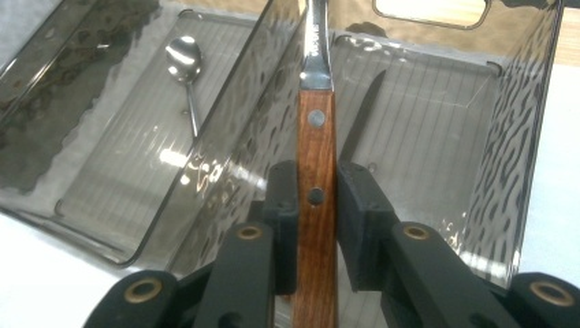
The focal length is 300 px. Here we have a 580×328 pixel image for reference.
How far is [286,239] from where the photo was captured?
2.75 inches

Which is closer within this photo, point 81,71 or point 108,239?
point 108,239

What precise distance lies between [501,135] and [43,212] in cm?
38.1

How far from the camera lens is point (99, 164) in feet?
0.912

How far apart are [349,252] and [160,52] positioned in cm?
32.6

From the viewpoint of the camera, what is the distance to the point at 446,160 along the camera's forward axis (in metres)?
0.234

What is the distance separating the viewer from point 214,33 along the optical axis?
323mm

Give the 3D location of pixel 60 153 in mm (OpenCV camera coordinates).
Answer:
(-220, -10, 283)

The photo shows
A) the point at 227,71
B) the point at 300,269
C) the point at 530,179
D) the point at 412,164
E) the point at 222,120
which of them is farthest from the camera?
the point at 227,71

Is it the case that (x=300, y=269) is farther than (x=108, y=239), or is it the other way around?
(x=108, y=239)

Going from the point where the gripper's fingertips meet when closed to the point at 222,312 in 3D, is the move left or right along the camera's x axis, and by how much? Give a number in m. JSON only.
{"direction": "left", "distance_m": 0.019}

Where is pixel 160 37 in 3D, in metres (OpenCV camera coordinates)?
(-0.143, -0.140, 0.327)

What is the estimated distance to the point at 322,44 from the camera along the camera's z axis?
0.092 m

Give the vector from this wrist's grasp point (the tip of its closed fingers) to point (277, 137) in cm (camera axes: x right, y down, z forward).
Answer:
(-1.8, -2.7, 11.6)

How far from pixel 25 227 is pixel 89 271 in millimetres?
84

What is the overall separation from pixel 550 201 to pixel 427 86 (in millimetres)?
126

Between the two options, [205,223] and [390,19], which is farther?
[390,19]

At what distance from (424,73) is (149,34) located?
11.12 inches

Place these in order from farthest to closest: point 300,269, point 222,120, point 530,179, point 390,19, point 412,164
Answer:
point 390,19 → point 412,164 → point 222,120 → point 530,179 → point 300,269

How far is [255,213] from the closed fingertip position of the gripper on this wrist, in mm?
35

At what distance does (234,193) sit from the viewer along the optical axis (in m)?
0.192

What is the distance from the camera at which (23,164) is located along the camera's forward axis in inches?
10.02

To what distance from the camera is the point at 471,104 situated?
24.9cm

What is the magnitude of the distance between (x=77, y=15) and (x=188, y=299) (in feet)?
1.032

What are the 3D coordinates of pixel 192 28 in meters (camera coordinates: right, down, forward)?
(-0.109, -0.152, 0.332)

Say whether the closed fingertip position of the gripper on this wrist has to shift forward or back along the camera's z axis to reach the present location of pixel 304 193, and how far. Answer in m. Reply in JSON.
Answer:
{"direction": "back", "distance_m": 0.026}

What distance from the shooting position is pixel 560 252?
7.85 inches
